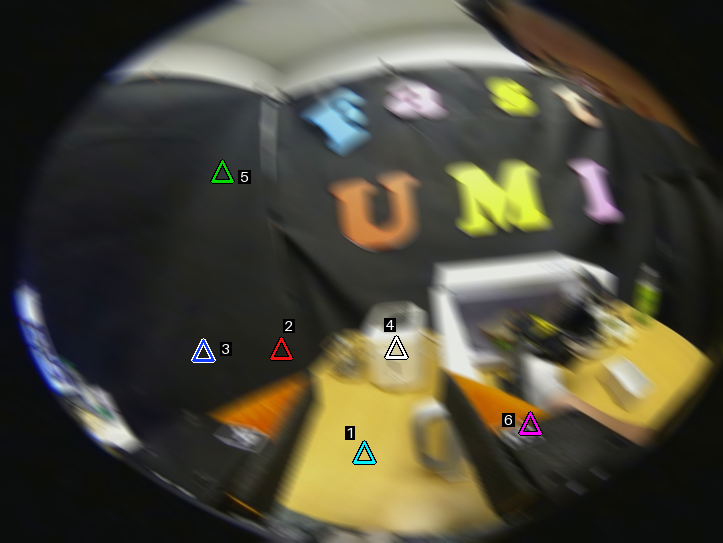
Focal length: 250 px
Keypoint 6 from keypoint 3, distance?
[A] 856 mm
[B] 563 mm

[A]

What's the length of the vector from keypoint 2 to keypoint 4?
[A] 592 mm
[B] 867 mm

[A]

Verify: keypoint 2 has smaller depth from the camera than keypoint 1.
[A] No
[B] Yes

[A]

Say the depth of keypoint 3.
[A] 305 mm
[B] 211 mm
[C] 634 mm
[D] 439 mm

[C]

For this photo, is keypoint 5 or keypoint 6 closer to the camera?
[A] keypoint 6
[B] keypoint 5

[A]

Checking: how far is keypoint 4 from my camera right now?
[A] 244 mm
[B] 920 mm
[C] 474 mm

[C]

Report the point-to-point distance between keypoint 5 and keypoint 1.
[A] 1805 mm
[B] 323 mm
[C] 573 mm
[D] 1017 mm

[D]

